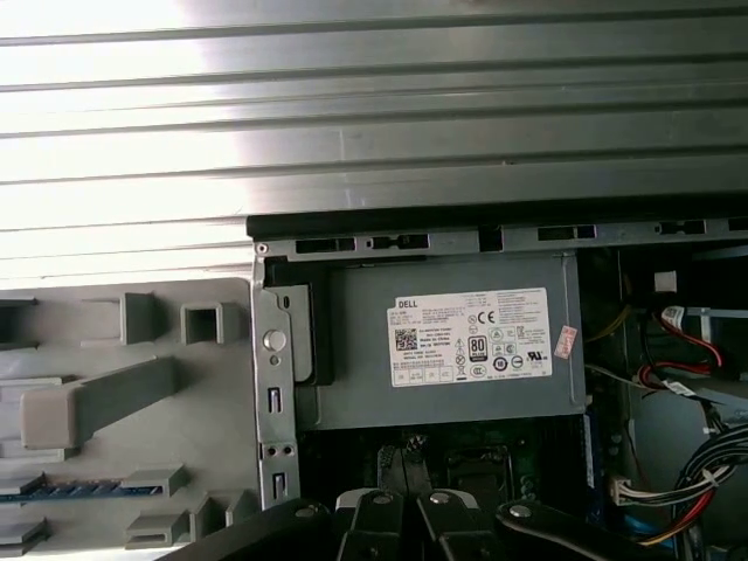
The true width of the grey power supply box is 7.8 cm.
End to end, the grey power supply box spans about 11.7 cm.
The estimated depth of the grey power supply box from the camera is 22.1 cm.
